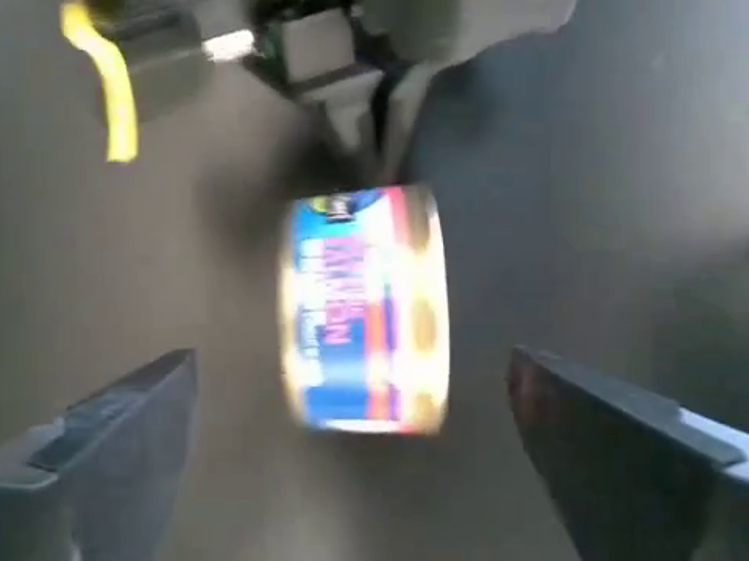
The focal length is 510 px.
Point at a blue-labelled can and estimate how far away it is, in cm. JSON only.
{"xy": [365, 321], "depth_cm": 15.3}
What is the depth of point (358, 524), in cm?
21.5
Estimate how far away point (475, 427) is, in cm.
22.0
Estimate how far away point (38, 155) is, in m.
0.257
